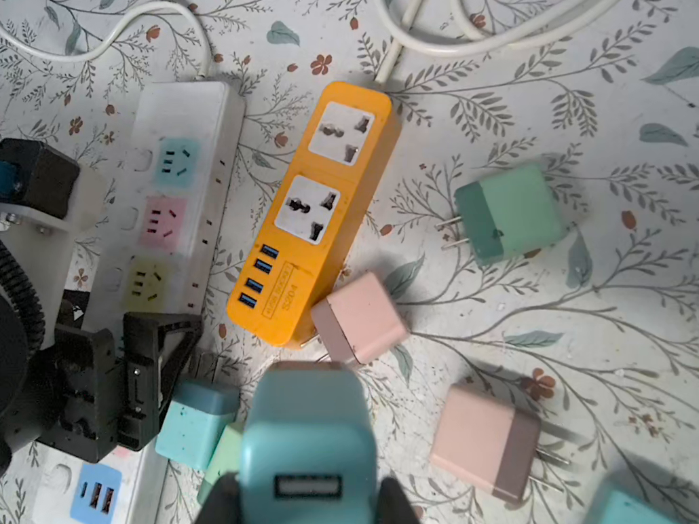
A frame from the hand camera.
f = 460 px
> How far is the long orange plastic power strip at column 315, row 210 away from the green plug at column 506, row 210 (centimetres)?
10.8 centimetres
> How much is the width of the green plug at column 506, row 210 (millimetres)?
48 millimetres
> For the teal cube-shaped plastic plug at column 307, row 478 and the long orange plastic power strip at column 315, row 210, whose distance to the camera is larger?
The long orange plastic power strip
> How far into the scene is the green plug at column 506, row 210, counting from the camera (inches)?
9.7 inches
